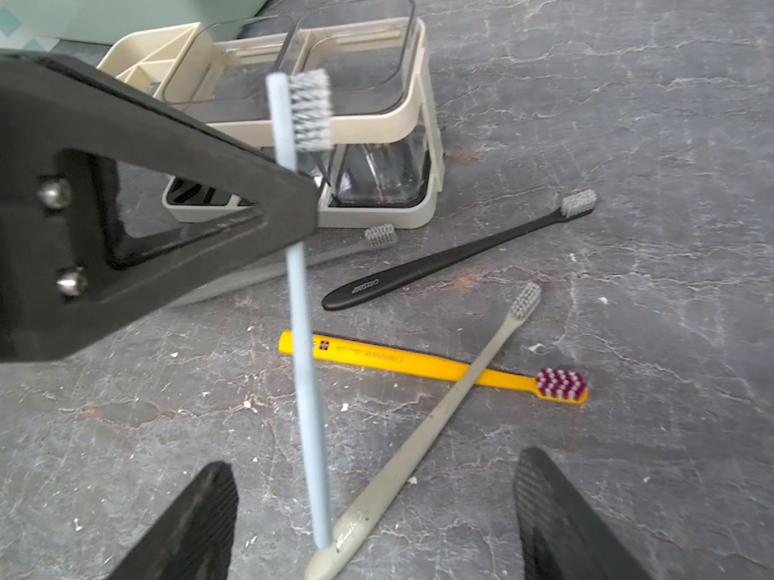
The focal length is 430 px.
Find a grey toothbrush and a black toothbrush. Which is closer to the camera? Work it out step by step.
Grey toothbrush: at (379, 238), depth ≈ 29.8 cm
Black toothbrush: at (578, 203), depth ≈ 26.6 cm
Depths: 26.6 < 29.8
Closer: black toothbrush
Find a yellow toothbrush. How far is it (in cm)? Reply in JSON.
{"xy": [562, 386], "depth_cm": 21.5}
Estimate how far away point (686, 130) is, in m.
0.290
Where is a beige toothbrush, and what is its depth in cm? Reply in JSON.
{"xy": [366, 511], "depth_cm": 22.0}
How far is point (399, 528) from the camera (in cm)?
21.6
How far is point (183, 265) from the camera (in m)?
0.117
